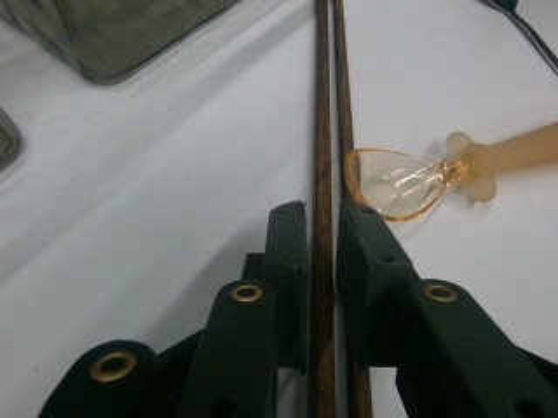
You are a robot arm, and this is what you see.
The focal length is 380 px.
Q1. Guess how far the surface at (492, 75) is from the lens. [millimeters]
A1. 171

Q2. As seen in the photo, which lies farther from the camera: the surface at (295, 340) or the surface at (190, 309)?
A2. surface at (190, 309)

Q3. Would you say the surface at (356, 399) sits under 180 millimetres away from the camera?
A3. Yes.

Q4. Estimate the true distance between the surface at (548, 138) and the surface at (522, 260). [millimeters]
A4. 48

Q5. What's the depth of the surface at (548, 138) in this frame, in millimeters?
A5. 137

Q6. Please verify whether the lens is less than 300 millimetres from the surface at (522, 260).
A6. Yes.

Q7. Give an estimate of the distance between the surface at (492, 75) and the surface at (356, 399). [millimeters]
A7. 159

